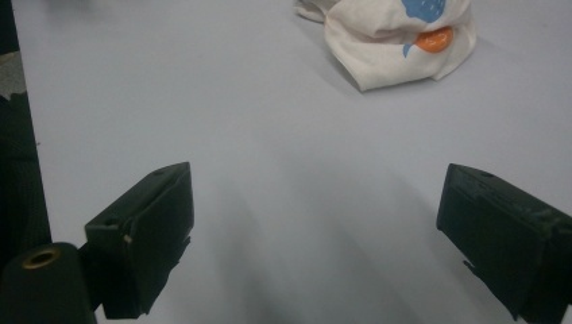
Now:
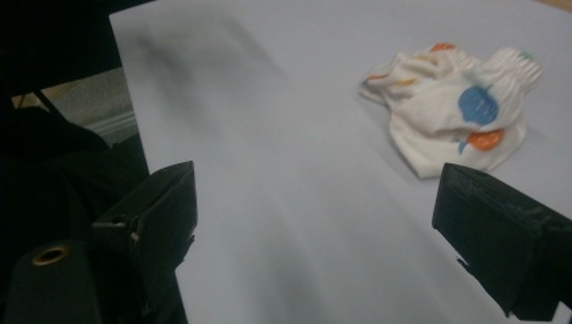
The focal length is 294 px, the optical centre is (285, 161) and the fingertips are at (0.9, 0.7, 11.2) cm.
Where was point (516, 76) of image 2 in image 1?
out of view
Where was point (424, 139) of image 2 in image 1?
[364, 43]
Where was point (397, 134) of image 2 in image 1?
[333, 40]
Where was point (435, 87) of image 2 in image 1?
out of view
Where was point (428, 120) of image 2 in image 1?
[367, 19]
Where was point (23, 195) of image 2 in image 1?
out of view
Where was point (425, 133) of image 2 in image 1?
[365, 35]
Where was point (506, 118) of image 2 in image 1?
[454, 12]
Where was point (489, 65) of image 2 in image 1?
out of view
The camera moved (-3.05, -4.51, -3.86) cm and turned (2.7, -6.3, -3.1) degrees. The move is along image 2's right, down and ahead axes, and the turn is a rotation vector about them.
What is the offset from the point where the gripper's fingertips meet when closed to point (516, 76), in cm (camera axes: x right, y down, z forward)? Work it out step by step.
In image 1: out of view, so can't triangulate
Depth: about 19.9 cm
Right of the camera: about 15.8 cm
Down from the camera: about -5.8 cm
From the fingertips = (right, down, depth) - fingertips = (15.8, -5.8, 19.9) - (0.9, 0.7, 11.2) = (14.9, -6.5, 8.7) cm
If I closed now, would that point be between the fingertips? no
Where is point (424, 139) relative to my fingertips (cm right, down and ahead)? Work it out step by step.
In image 1: (364, 43)
Lens distortion: small
Without the rotation = (364, 43) rotated by (-2.7, 6.3, 3.1) degrees = (404, 60)
Parallax in y = 60 - 139 = -79 px
Pixels from centre = 60 - 161 = -101 px
Depth = (focal length * move down - pixels from centre * move ahead) / parallax = (294 * (-4.51) - (-101) * (-3.86)) / (-79) = (-1325.94 - 389.86) / (-79) = -1715.8 / (-79) = 21.7 cm
Right of the camera = (x - centre x) * depth / focal length = (424 - 285) * 21.7 / 294 = 10.3 cm
Down from the camera = (y - centre y) * depth / focal length = (139 - 161) * 21.7 / 294 = -1.6 cm
From the fingertips = (right, down, depth) - fingertips = (10.3, -1.6, 21.7) - (0.9, 0.7, 11.2) = (9.4, -2.3, 10.5) cm
If I closed now, would that point be between the fingertips? no
